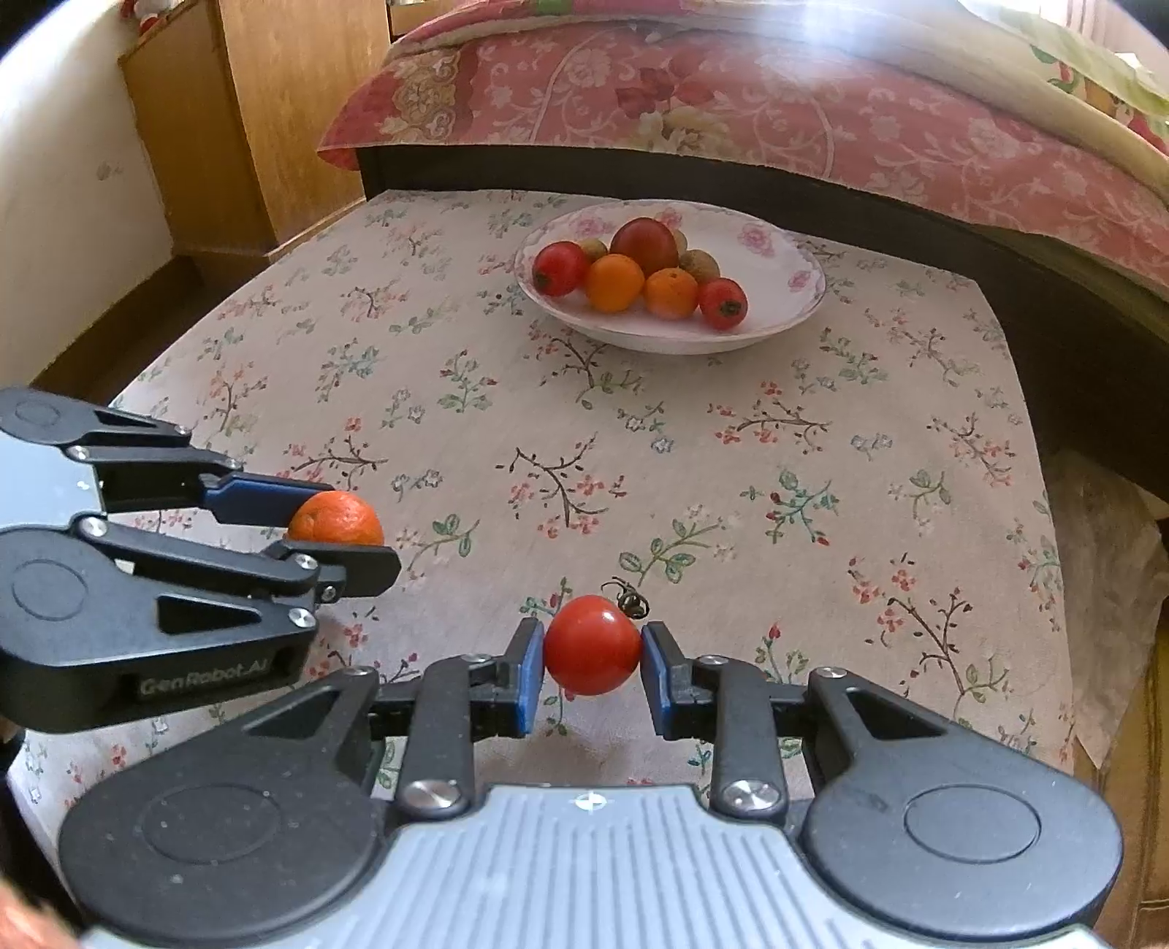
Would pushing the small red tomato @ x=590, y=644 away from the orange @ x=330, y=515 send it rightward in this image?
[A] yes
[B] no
[A]

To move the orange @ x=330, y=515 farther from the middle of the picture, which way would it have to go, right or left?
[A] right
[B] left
[B]

